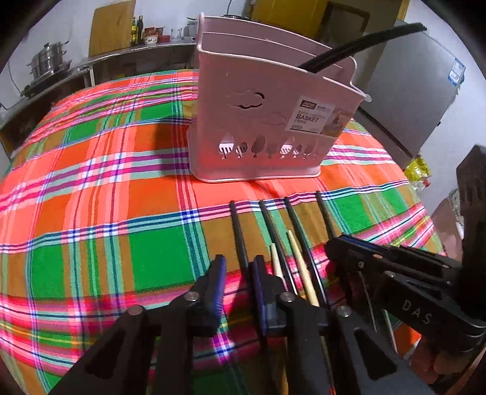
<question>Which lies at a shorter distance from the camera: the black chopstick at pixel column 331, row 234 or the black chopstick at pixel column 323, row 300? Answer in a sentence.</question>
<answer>Between the black chopstick at pixel column 331, row 234 and the black chopstick at pixel column 323, row 300, the one that comes first in depth is the black chopstick at pixel column 323, row 300.</answer>
